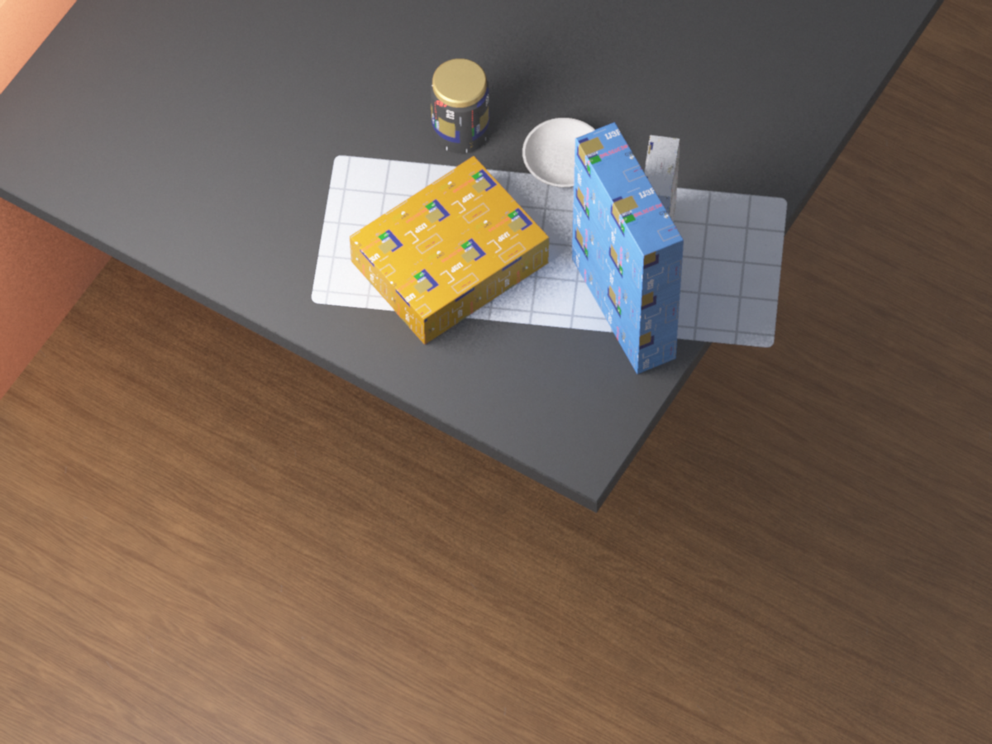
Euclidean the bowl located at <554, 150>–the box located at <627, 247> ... 0.40 m
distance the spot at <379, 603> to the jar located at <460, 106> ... 0.85 m
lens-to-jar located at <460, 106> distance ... 5.26 m
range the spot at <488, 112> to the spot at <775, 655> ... 0.94 m
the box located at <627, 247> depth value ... 4.99 m
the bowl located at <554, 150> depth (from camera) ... 5.36 m
